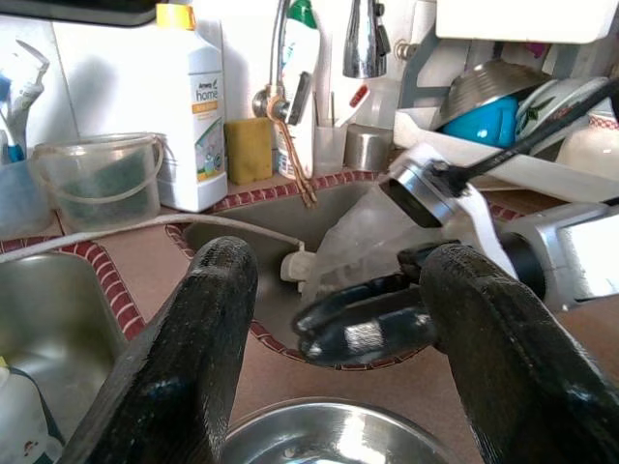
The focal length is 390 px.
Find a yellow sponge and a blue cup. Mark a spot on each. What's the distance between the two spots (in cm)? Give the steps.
Yellow sponge: pixel (248, 135), depth ≈ 56.5 cm
Blue cup: pixel (488, 125), depth ≈ 64.0 cm
Gap across the image ≈ 38.5 cm
Depth gap = 64.0 − 56.5 = 7.5 cm
Straight-line distance = √(gap across the image² + depth gap²) = √(38.5² + 7.5²) = 39.2 cm
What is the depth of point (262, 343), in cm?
28.4
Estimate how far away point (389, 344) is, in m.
0.187
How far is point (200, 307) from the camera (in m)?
0.069
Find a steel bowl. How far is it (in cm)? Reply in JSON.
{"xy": [312, 430], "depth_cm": 22.0}
